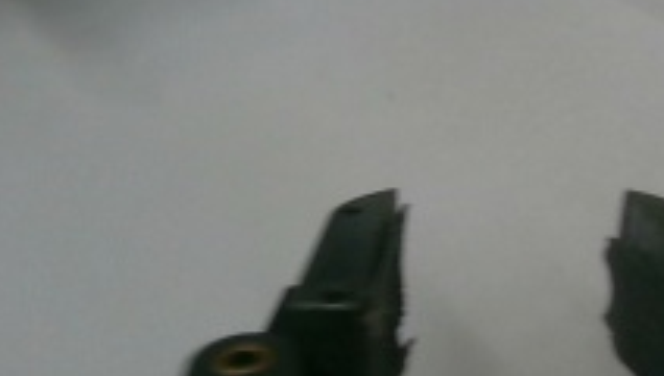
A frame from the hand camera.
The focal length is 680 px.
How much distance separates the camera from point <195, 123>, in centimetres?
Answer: 23.7 cm
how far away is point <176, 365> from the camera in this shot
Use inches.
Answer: 6.7 in
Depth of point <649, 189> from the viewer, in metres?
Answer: 0.184 m
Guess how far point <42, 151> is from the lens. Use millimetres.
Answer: 238 mm
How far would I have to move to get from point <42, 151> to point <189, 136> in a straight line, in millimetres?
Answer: 48 mm
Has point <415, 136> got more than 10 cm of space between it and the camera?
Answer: yes
